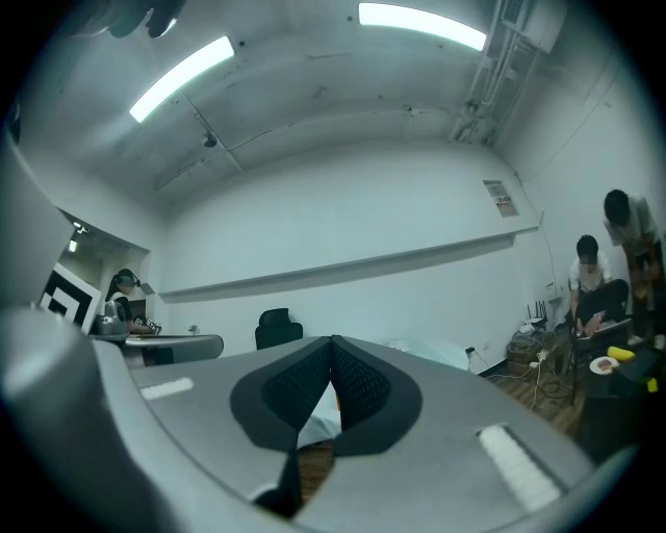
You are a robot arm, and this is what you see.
The scene depth at point <197, 271> is 1.59 metres.
Judging by eye, point <474, 271> is 1.35 metres from the camera.
The actual distance between point <303, 310> and point <425, 130> is close to 2.77 metres.
Between point <197, 271> and point <386, 208>, the distance is 2.31 metres.
The scene depth at point <386, 208> is 1.48 metres.
Point <474, 271> and point <367, 262> are 1.17 metres apart.
The camera sees point <425, 130> at a depth of 1.61 metres.
Along the camera's viewing axis, point <265, 203> is 1.68 metres out.
